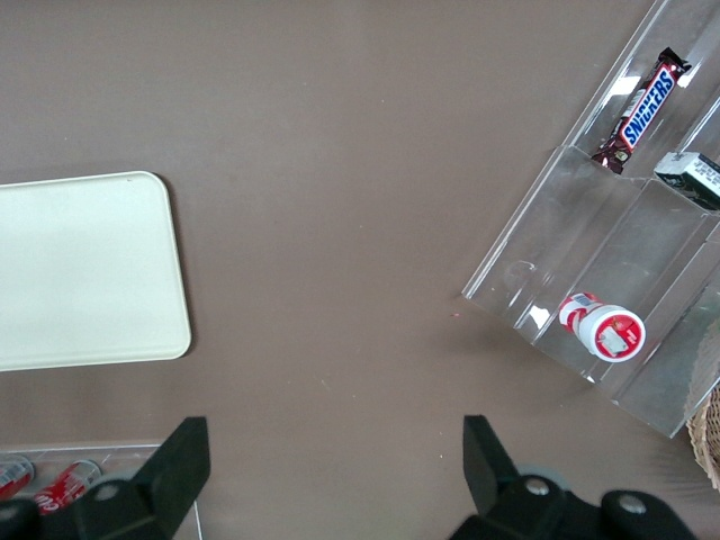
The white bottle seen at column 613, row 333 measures 45 millimetres across.
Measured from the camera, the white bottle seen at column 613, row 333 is 390 millimetres away.
